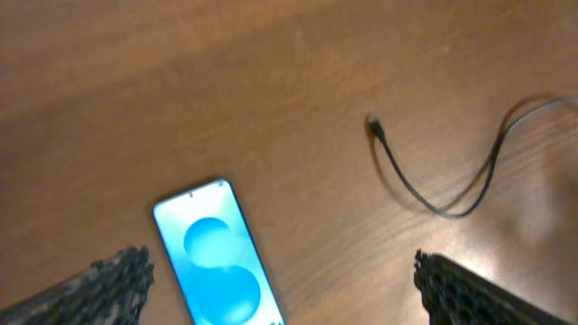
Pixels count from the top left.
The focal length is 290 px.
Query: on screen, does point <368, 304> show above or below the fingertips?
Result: below
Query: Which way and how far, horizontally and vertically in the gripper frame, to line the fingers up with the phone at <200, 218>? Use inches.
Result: left 3.2 inches; down 3.7 inches
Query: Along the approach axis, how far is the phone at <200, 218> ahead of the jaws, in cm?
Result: 15.0 centimeters
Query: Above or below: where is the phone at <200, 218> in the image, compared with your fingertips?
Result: above
